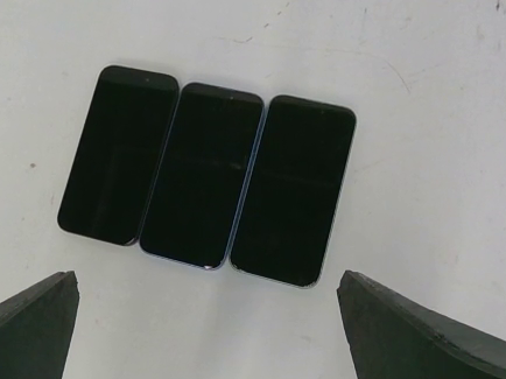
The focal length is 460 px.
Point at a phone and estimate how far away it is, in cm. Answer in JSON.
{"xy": [128, 120], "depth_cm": 38.0}
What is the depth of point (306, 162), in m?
0.36
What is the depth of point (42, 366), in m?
0.12
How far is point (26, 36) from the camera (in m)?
0.41
